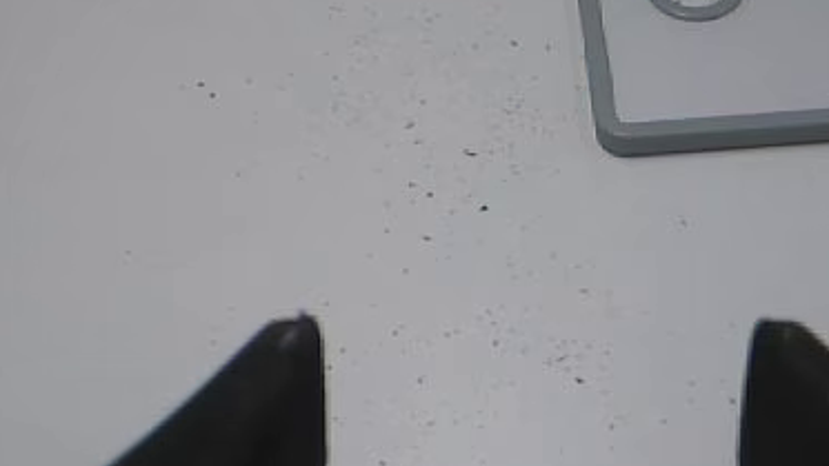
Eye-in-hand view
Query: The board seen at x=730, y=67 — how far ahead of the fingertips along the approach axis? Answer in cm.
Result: Roughly 30.2 centimetres.
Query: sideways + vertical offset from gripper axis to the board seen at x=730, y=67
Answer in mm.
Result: To line the gripper up with the board seen at x=730, y=67 in its own frame, it should move 80 millimetres right and 60 millimetres down.
